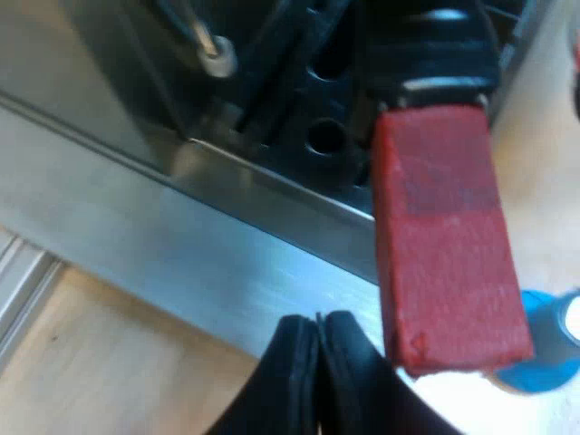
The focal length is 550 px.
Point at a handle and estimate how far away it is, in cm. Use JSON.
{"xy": [444, 236], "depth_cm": 8.6}
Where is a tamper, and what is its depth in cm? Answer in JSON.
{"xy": [541, 364], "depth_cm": 25.1}
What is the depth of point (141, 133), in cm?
23.2
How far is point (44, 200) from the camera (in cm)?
24.7
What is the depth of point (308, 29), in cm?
26.5
